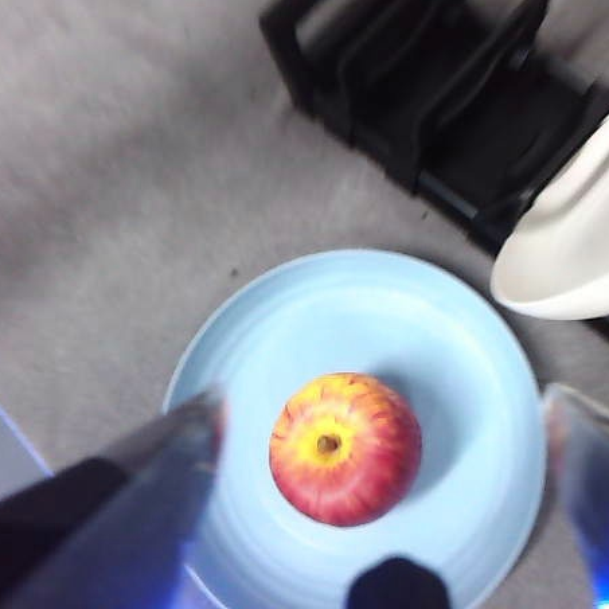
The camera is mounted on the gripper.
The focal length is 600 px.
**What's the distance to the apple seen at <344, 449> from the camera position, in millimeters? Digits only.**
264

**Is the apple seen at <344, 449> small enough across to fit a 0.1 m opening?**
Yes.

